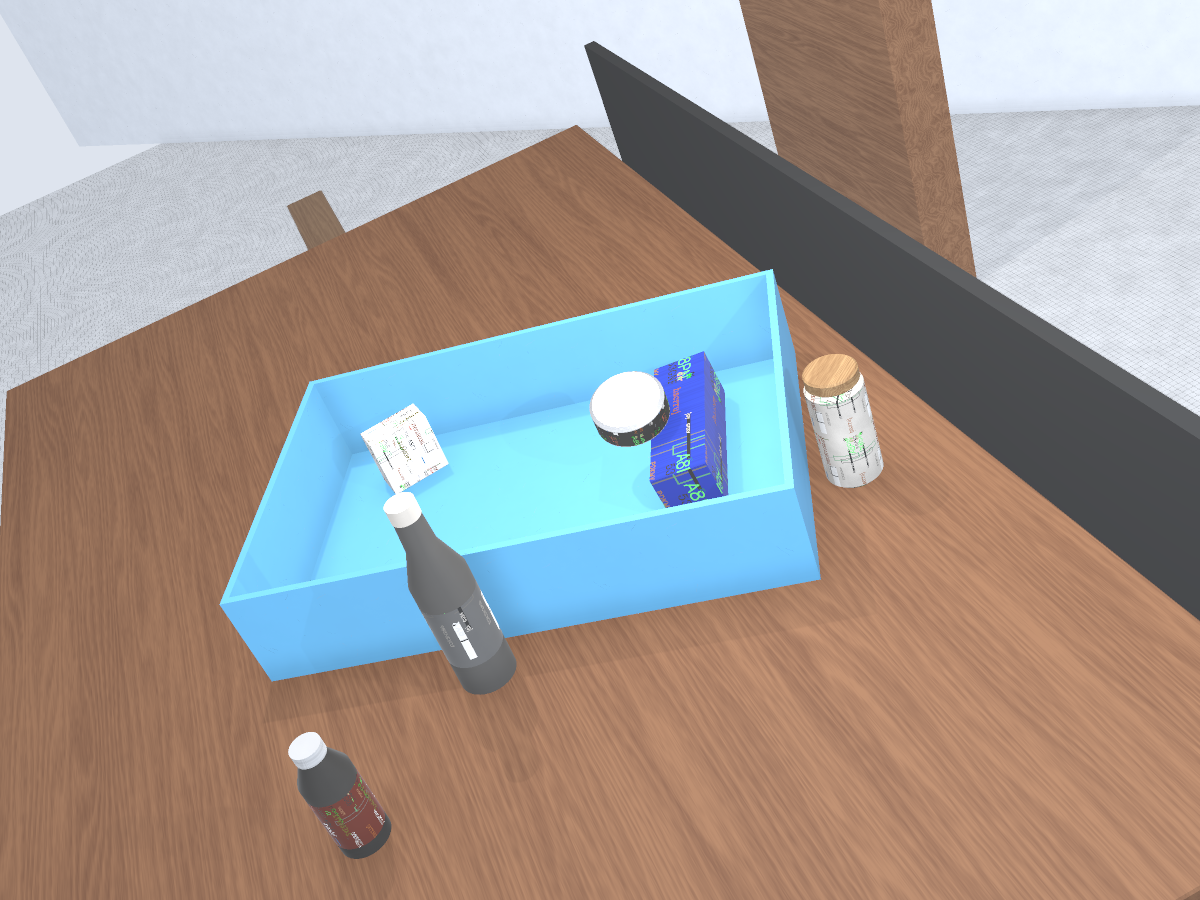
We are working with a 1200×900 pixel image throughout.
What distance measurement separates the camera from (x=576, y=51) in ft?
13.12

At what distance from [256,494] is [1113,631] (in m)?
1.08

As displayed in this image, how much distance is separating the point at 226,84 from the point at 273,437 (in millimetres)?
3611

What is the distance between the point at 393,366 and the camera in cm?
161.7

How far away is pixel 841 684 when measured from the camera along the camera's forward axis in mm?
1156

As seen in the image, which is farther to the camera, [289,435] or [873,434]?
[289,435]

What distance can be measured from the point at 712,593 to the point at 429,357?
522mm

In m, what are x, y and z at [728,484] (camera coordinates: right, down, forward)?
(0.141, 0.038, 1.418)

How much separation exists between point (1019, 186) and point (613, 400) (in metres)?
2.01

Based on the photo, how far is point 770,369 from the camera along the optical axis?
1.56 m

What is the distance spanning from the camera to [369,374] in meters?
1.63

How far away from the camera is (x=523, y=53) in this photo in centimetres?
411.6

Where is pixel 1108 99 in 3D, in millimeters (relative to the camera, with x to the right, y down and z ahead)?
(1265, -872, 3225)

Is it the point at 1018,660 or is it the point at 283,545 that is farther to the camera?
the point at 283,545

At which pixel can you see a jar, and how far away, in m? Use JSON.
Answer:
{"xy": [842, 420], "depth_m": 1.294}

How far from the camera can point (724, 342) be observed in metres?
1.57

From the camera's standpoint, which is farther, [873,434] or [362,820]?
[873,434]

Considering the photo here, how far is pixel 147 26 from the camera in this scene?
16.454ft

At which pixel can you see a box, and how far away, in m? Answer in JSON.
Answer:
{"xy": [404, 448], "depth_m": 1.579}
